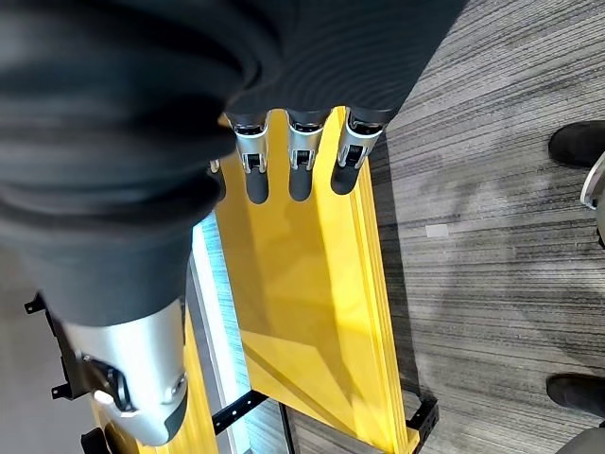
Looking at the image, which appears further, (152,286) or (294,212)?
(294,212)

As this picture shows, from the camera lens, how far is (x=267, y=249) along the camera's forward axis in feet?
1.923

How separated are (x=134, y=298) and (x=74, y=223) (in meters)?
0.020

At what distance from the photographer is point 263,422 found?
41.16 inches

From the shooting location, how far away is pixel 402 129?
552mm

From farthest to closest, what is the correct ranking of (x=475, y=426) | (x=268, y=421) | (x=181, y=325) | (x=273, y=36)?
(x=268, y=421) → (x=475, y=426) → (x=181, y=325) → (x=273, y=36)

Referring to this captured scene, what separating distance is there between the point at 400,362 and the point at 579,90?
1.789ft

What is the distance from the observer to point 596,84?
1.296 feet

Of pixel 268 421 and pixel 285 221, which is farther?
pixel 268 421

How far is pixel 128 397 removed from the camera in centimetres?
7.5

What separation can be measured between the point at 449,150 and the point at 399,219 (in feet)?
0.474

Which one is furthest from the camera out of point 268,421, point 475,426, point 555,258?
point 268,421

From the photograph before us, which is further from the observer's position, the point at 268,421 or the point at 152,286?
the point at 268,421

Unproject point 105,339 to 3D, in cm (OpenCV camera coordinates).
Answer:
(-4.0, 2.2, 6.6)

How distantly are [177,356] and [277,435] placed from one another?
111.2 centimetres

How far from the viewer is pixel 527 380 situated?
1.652 feet

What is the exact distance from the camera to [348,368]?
50.4cm

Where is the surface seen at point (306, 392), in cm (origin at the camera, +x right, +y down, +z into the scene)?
(3.7, 29.9, 59.3)

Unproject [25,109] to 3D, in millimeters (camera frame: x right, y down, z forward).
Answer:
(-35, -18, 40)

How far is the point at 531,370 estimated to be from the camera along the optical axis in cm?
49.9

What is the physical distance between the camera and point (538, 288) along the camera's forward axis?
47.8cm

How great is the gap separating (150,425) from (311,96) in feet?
0.328

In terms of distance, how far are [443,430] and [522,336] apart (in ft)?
0.845
